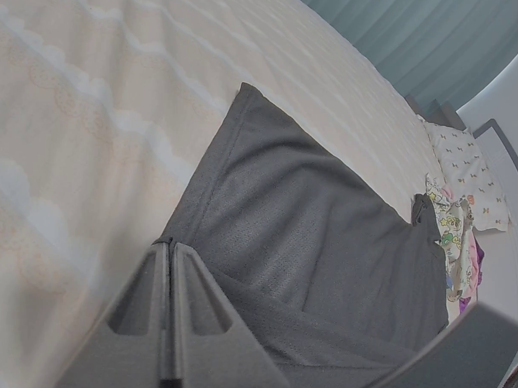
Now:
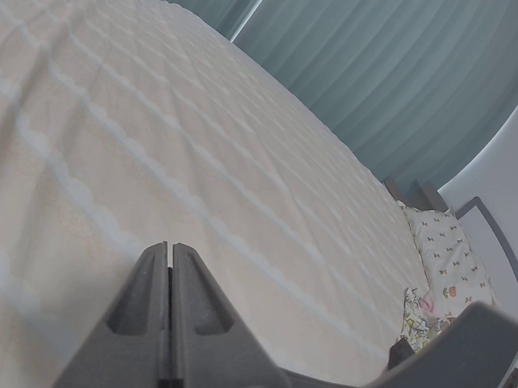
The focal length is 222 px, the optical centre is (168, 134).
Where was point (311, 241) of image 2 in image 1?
[338, 95]
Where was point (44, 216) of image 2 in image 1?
[170, 35]
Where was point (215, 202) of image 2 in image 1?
[266, 50]
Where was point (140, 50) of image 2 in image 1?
out of view
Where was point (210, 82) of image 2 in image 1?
out of view
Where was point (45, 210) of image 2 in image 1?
[169, 33]
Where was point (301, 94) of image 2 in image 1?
[319, 14]
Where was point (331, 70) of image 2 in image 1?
out of view
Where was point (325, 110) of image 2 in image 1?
[342, 28]
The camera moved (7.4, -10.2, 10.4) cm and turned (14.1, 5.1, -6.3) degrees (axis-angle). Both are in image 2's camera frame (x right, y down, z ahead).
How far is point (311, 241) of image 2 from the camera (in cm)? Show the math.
Same point in image 1: (338, 95)
Lens distortion: too large to triangulate
Depth by eye ≈ 26.0 cm
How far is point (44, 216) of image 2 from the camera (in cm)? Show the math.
Same point in image 1: (170, 35)
Lens distortion: too large to triangulate
Depth by eye ≈ 13.4 cm
